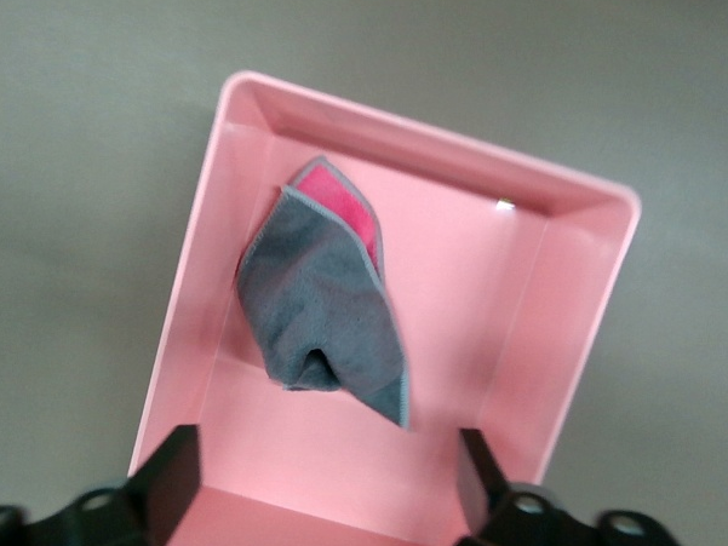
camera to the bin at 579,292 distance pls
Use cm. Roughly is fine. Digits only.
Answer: 29
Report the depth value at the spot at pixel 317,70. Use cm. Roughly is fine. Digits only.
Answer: 34
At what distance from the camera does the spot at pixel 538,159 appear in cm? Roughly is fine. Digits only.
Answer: 35
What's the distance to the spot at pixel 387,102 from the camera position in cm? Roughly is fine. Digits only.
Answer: 35
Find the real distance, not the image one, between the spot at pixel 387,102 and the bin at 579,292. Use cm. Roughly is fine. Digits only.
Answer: 19
